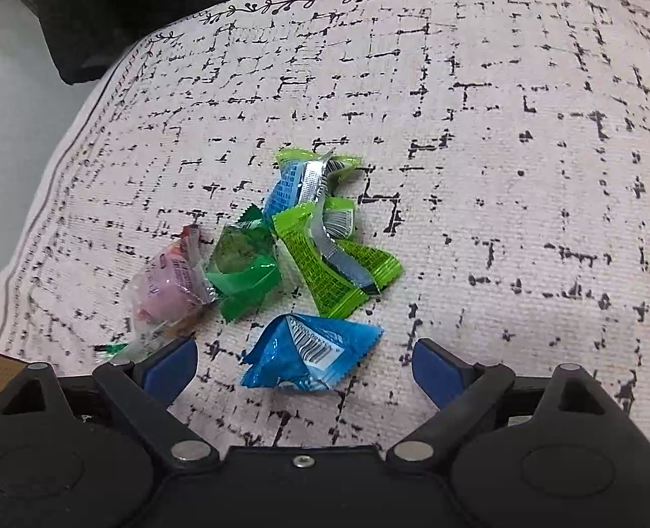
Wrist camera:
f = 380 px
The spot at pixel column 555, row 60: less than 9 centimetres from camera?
No
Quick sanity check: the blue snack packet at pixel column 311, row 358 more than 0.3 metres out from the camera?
No
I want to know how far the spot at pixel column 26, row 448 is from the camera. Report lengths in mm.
44 millimetres
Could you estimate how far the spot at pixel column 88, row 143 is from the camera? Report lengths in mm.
343 millimetres
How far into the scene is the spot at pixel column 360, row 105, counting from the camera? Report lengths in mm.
219 millimetres
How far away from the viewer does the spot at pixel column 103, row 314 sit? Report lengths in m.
0.242 metres
